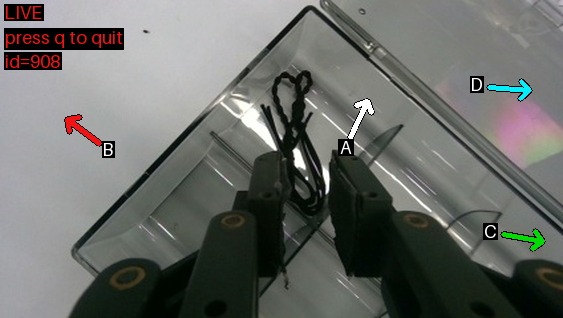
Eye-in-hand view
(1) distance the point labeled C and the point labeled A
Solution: 11.9 cm.
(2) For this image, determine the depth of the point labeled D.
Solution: 16.7 cm.
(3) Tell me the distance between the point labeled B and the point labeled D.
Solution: 25.2 cm.
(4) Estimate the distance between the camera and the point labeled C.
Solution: 15.1 cm.
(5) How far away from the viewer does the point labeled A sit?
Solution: 15.1 cm.
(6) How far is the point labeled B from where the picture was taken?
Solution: 14.1 cm.
